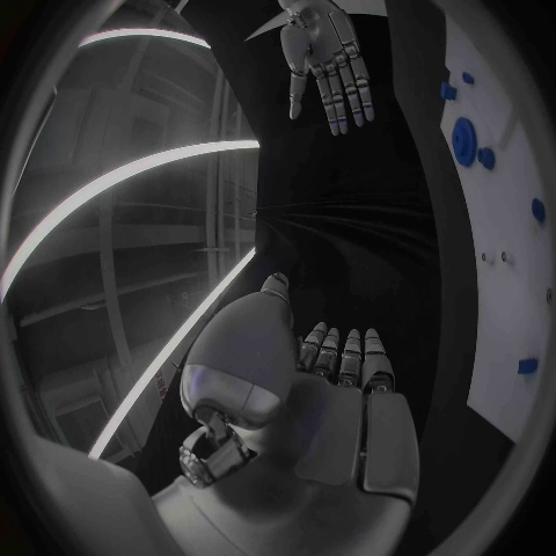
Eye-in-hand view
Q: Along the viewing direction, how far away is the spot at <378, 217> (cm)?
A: 81.8 centimeters
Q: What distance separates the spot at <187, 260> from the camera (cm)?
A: 218.9 centimeters
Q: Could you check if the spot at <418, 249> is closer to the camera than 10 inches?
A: no
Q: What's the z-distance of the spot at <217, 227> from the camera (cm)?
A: 247.4 centimeters
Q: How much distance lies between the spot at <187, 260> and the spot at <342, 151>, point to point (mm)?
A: 2307 millimeters
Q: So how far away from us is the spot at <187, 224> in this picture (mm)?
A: 2127 millimeters
